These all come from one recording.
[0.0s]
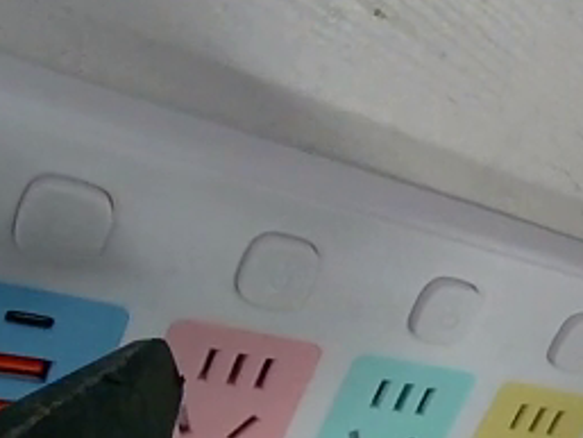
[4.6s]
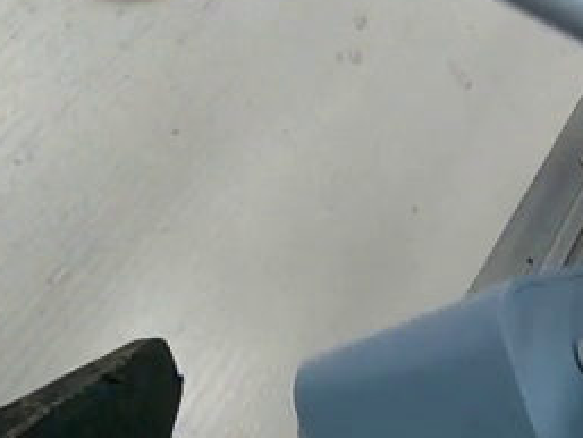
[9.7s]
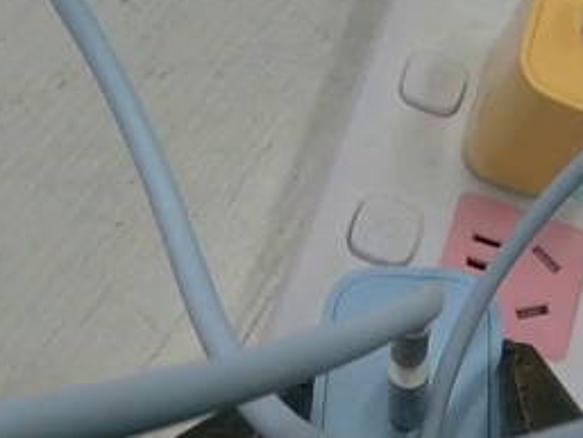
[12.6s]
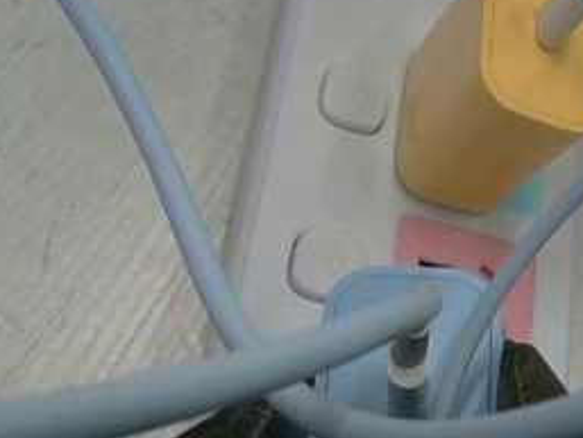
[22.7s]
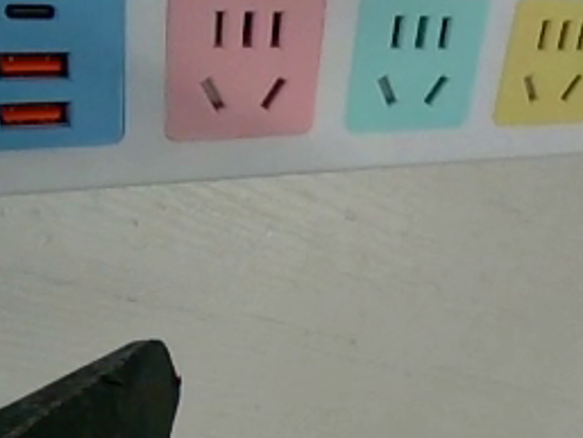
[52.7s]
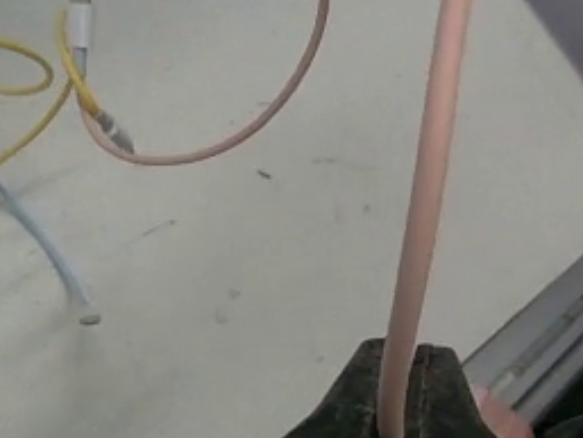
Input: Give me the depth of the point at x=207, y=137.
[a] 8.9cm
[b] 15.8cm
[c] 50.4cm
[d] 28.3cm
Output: c
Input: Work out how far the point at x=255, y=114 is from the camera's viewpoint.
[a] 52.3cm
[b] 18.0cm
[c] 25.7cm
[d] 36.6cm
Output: a
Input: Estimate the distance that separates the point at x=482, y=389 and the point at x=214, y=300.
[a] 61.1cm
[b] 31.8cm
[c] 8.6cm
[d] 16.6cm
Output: d
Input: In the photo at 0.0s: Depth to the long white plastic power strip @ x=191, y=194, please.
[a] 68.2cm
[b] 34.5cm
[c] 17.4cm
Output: c
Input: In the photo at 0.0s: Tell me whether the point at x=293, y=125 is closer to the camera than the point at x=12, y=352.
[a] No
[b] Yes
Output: a
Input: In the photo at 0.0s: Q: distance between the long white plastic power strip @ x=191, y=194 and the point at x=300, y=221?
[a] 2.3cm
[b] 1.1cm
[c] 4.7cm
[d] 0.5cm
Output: a
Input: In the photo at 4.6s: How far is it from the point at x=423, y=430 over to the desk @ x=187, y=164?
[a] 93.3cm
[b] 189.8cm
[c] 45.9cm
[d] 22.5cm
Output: d
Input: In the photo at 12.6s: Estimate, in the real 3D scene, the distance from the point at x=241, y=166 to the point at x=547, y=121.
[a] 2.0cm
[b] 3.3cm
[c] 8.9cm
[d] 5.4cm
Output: c
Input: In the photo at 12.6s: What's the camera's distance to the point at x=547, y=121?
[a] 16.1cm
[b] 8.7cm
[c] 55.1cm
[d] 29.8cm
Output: a
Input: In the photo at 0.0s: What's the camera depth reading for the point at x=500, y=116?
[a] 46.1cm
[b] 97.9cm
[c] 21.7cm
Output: c
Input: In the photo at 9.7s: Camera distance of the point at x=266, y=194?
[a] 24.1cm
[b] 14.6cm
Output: a
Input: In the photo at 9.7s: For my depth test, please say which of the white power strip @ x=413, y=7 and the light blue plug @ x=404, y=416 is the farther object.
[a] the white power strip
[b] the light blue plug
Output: a
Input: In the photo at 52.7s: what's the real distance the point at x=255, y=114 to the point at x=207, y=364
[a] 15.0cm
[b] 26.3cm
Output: a
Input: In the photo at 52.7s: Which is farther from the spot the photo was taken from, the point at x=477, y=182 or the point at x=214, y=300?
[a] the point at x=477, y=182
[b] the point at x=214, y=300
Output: a
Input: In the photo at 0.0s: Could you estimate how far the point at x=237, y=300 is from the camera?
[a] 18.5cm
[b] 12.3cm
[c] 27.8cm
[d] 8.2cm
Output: a
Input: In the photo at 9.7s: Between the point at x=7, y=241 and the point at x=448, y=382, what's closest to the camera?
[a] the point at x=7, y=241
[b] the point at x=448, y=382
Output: b
